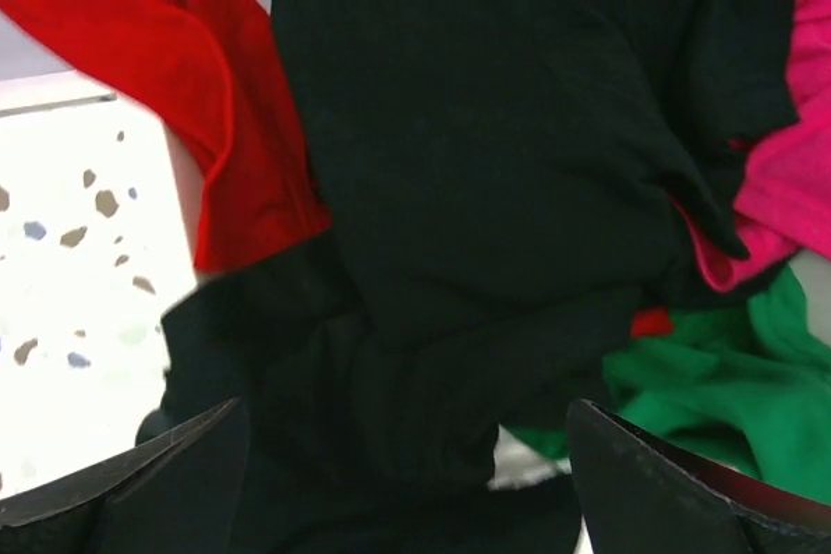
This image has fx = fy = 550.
To push the magenta-pink cloth t-shirt near 791,168 out of the shot without it ever being centred, should the camera turn right or left?
Left

Rotating the image by a full turn, which half holds the green cloth t-shirt near 735,398, left or right?
Right

